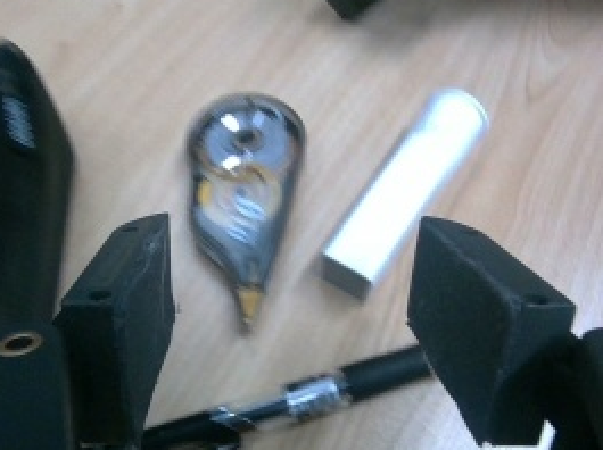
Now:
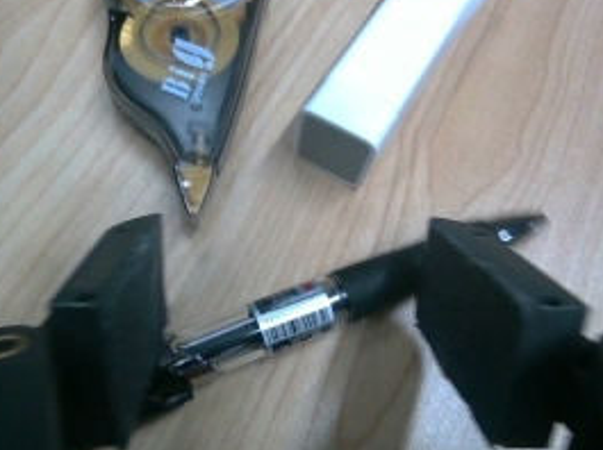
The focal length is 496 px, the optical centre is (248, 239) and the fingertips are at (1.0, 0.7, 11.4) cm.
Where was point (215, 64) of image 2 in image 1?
[263, 216]
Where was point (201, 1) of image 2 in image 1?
[254, 168]
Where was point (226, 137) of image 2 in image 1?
[270, 265]
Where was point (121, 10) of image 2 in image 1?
[201, 175]
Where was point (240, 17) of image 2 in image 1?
[282, 178]
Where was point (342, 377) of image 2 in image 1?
[347, 441]
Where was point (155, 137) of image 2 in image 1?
[222, 266]
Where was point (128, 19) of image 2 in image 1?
[205, 182]
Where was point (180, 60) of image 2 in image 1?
[240, 212]
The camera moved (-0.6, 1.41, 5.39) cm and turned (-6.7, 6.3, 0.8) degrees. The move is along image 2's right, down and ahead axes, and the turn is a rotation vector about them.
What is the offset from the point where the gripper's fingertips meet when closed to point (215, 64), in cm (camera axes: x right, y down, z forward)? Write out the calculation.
Same point in image 1: (263, 216)
Lens distortion: small
Without the rotation = (263, 216) rotated by (6.7, -6.3, -0.8) degrees = (207, 157)
Disparity in y = 157 − 64 = 93 px
Pixels from centre = 157 − 239 = -82 px
Depth = (focal length × move down − pixels from centre × move ahead) / disparity = (496 × 1.41 − (-82) × 5.39) / 93 = (699.36 − (-441.98)) / 93 = 1141.34 / 93 = 12.3 cm
Right of the camera = (x − centre x) × depth / focal length = (215 − 248) × 12.3 / 496 = -0.8 cm
Down from the camera = (y − centre y) × depth / focal length = (64 − 239) × 12.3 / 496 = -4.3 cm
From the fingertips = (right, down, depth) − fingertips = (-0.8, -4.3, 12.3) − (1.0, 0.7, 11.4) = (-1.8, -5.0, 0.9) cm
Between the fingers? no
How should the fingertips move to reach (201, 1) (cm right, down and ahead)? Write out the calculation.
Same point in image 1: (254, 168)
Lens distortion: small
Without the rotation = (254, 168) rotated by (6.7, -6.3, -0.8) degrees = (197, 107)
Disparity in y = 107 − 1 = 106 px
Pixels from centre = 107 − 239 = -132 px
Depth = (focal length × move down − pixels from centre × move ahead) / disparity = (496 × 1.41 − (-132) × 5.39) / 106 = (699.36 − (-711.48)) / 106 = 1410.84 / 106 = 13.3 cm
Right of the camera = (x − centre x) × depth / focal length = (201 − 248) × 13.3 / 496 = -1.3 cm
Down from the camera = (y − centre y) × depth / focal length = (1 − 239) × 13.3 / 496 = -6.4 cm
From the fingertips = (right, down, depth) − fingertips = (-1.3, -6.4, 13.3) − (1.0, 0.7, 11.4) = (-2.3, -7.1, 1.9) cm
Between the fingers? no
